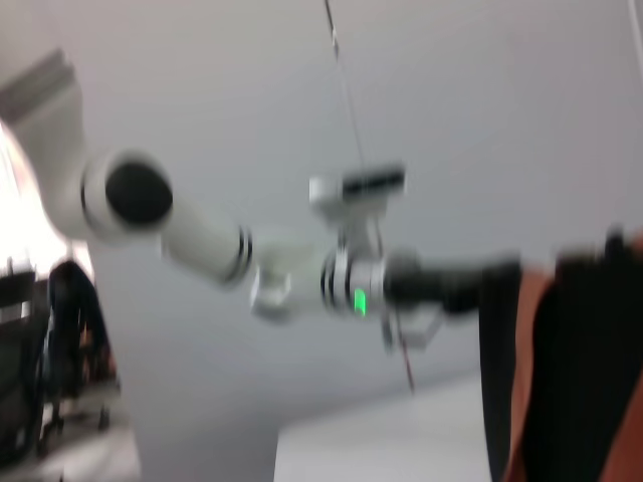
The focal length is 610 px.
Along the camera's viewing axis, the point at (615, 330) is 12.7 in out.
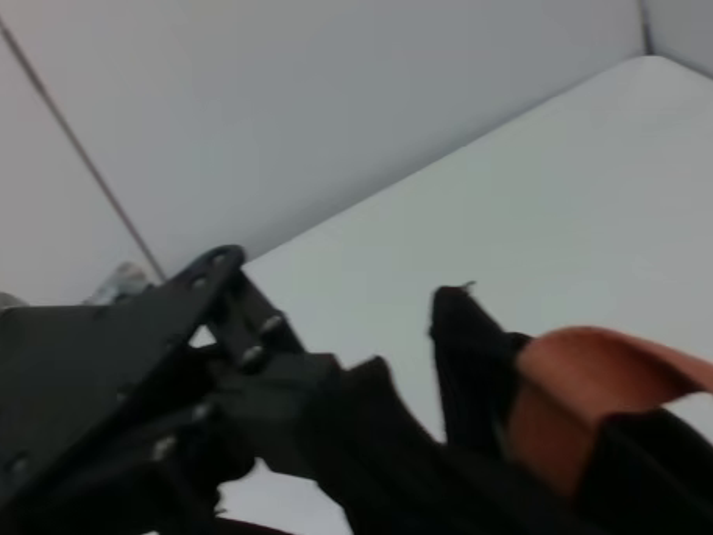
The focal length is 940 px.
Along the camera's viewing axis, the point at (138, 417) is 7.3 in out.
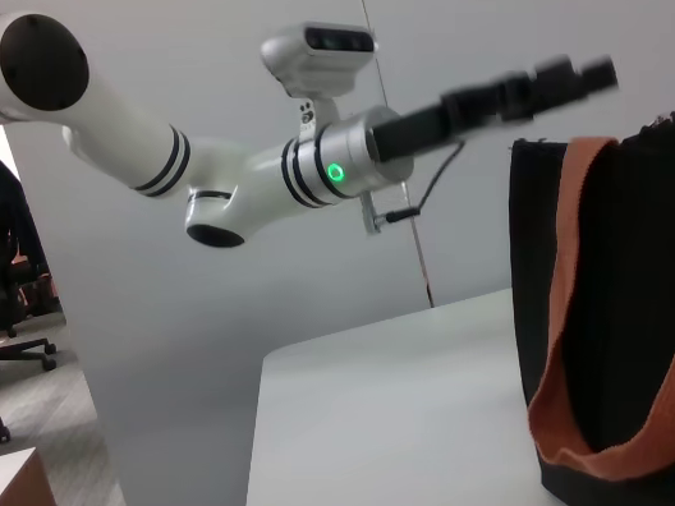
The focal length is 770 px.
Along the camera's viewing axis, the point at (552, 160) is 14.3 in out.
